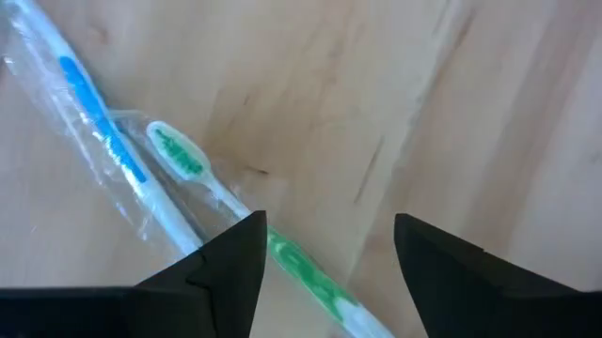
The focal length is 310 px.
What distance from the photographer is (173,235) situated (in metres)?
0.142

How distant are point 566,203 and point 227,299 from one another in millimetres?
191

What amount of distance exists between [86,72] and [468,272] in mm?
154

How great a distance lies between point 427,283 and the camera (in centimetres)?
8.3

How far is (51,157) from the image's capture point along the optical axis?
131 millimetres

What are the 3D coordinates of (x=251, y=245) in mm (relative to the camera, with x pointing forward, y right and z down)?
(85, -15, 21)

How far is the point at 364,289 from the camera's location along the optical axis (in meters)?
0.160

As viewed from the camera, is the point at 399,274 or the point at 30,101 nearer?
the point at 30,101

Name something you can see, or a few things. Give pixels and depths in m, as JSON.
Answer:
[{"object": "blue handle", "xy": [89, 98], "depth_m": 0.125}, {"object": "green-bristled toothbrush", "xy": [198, 174], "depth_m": 0.139}]

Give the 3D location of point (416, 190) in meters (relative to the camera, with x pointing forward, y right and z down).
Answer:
(0.155, 0.058, 0.009)

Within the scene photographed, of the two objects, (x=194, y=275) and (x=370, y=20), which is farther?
(x=370, y=20)

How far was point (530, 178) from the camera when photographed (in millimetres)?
161

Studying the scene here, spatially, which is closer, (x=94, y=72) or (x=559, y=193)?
(x=94, y=72)

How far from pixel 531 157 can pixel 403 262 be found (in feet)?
0.370

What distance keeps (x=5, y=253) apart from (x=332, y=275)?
152 millimetres

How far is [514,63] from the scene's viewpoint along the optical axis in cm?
14.9

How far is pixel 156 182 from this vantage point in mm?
136

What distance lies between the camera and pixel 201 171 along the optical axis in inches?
5.48
